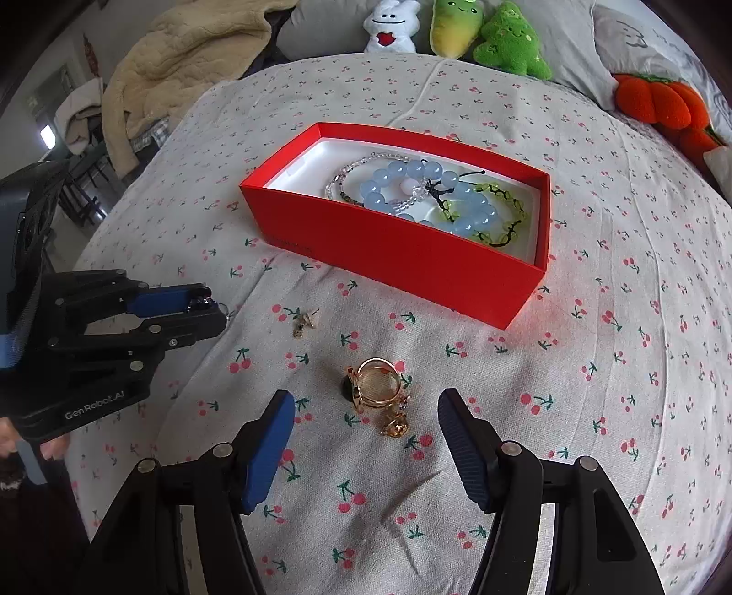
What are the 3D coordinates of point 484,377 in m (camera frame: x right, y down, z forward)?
(0.062, 0.029, 0.139)

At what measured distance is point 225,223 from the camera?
20.8 centimetres

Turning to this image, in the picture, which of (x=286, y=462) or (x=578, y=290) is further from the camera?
(x=578, y=290)

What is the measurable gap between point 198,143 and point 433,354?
505mm

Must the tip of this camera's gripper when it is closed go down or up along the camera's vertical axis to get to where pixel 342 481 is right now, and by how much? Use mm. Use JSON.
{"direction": "down", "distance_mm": 40}

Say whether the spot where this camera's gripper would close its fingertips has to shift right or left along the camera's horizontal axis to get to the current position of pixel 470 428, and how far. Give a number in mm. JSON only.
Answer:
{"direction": "right", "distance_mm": 34}

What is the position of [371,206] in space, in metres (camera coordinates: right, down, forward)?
(0.002, -0.063, 0.144)

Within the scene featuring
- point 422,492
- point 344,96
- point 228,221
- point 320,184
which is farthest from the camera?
point 344,96

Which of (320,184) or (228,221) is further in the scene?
(228,221)

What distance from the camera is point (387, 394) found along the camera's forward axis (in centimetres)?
14.2

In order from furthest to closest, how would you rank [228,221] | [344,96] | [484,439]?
[344,96]
[228,221]
[484,439]

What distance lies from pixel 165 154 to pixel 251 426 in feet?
2.124

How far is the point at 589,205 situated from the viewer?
178 millimetres

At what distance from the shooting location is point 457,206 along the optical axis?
149 mm

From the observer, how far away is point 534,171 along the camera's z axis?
0.138 m

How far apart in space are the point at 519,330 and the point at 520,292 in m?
0.038

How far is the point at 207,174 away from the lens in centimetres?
26.1

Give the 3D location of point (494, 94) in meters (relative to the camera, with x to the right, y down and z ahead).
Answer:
(0.168, -0.300, 0.252)

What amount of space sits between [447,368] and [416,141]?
0.495 ft

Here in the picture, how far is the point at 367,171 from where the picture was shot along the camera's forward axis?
172mm

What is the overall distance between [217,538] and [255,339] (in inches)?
5.12

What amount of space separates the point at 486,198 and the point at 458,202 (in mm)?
18

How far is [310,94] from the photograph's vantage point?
0.322 m

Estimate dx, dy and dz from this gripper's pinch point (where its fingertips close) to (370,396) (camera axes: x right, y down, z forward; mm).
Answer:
(1, 2, 13)

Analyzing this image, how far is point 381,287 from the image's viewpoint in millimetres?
168

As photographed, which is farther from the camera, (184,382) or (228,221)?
(228,221)

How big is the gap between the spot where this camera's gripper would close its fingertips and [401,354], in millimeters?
33
